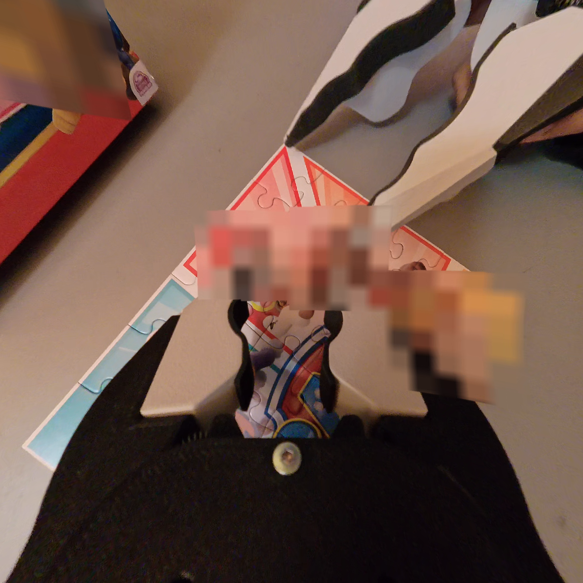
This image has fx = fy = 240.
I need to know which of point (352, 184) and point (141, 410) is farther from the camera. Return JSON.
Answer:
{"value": "point (352, 184)"}
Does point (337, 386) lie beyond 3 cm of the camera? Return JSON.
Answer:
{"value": true}
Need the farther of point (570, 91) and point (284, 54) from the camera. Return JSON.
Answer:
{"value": "point (284, 54)"}
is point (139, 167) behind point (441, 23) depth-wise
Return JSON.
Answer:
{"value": true}
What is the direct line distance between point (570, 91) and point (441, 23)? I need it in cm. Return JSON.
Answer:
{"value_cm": 6.8}
